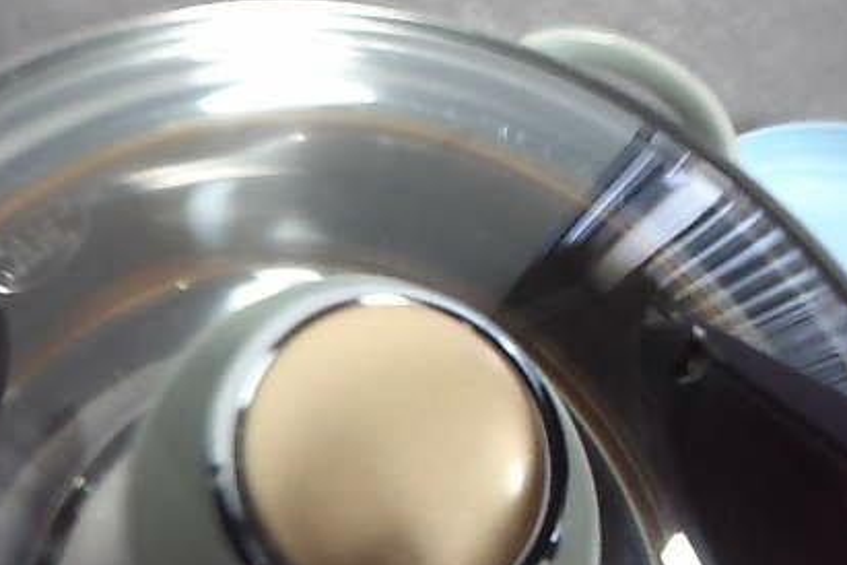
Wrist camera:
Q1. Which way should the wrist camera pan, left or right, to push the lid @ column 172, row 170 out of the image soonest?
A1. right

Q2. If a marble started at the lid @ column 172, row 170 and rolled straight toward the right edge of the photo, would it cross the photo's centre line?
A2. yes

